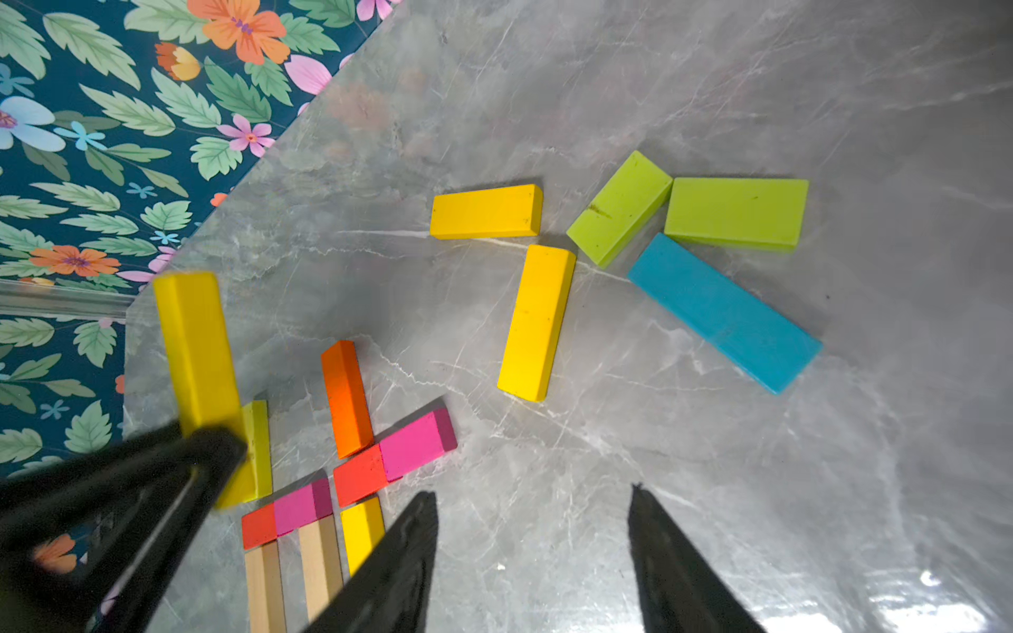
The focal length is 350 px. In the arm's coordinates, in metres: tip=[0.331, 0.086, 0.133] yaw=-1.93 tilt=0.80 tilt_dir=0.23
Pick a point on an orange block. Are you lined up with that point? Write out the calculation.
Orange block: pixel (345, 398)
Spot straight below the gripper: (629, 443)
Offset right in the picture ≈ -0.232 m
Offset up in the picture ≈ 0.015 m
Picture right, in the arm's axes = (cos(yaw), sin(yaw)) = (cos(-1.93), sin(-1.93)) = (-0.352, -0.936)
Picture up, in the arm's axes = (-sin(yaw), cos(yaw)) = (0.936, -0.352)
Move = offset right × picture right + offset up × picture up = -0.232 × (-0.352, -0.936) + 0.015 × (0.936, -0.352) = (0.096, 0.212) m
New position = tip + move = (0.331, 0.086) + (0.096, 0.212) = (0.427, 0.298) m
Distance to move = √(0.096² + 0.212²) = 0.233 m
Lined up (within 0.02 m)? 0.233 ≥ 0.02, so no
